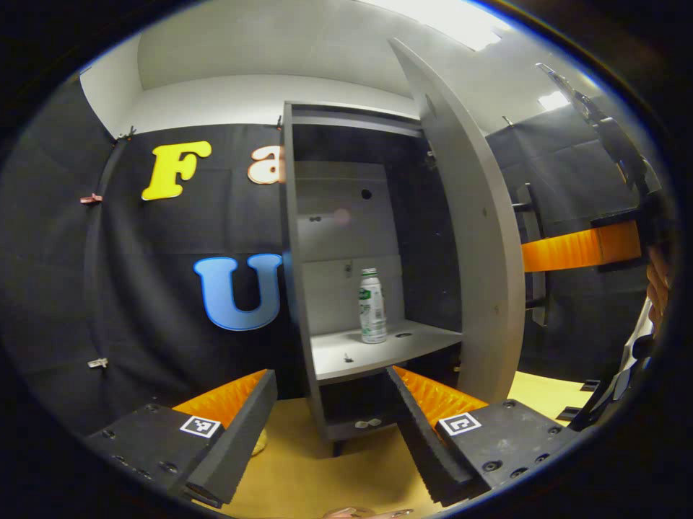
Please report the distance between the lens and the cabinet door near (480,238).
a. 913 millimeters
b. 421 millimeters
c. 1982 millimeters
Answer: b
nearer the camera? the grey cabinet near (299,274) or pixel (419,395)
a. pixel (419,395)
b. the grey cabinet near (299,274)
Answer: a
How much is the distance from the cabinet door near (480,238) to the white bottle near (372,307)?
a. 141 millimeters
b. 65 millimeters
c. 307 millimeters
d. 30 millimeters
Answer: c
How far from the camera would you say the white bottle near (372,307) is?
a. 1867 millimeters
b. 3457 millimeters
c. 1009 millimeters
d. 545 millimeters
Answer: d
